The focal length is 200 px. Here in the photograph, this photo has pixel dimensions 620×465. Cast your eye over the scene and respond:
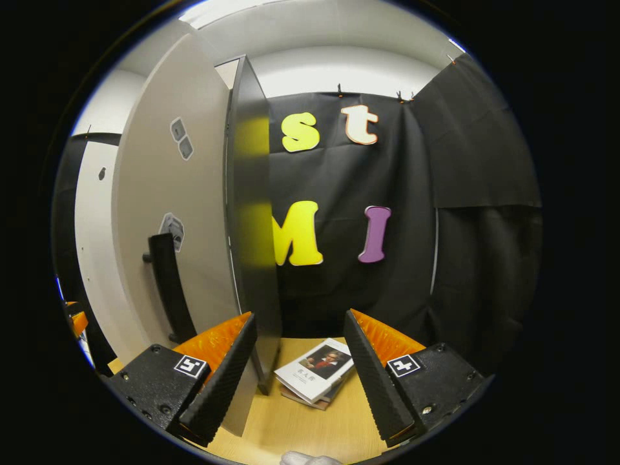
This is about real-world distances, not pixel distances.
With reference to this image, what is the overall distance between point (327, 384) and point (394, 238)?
0.762m

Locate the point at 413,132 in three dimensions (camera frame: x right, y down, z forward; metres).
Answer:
(0.584, -0.646, 0.809)

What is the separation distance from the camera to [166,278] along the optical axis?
0.421 ft

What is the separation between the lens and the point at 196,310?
0.205 metres

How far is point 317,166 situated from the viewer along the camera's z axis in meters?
0.858

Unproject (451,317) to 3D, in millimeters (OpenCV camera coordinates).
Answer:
(715, 442, 651)

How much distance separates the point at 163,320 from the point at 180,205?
154 millimetres

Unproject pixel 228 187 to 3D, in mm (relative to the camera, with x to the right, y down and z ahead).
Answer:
(-144, -95, 323)

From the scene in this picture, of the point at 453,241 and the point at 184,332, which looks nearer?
the point at 184,332

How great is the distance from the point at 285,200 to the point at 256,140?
436mm

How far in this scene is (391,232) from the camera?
0.880 meters

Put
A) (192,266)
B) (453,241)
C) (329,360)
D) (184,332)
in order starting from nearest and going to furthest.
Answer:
(184,332) < (192,266) < (329,360) < (453,241)

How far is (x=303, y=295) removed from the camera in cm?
90.7

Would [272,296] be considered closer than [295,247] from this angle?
Yes

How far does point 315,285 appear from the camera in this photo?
90.5 cm

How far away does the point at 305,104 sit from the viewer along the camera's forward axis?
2.695 feet

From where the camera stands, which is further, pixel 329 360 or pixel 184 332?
pixel 329 360

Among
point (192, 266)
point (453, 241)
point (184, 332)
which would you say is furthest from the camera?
point (453, 241)

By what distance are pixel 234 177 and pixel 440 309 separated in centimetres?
108.5

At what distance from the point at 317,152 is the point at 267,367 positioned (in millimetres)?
973

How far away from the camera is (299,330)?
927 millimetres

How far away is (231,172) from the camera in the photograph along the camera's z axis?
1.053 feet

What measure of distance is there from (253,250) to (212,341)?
0.343 metres
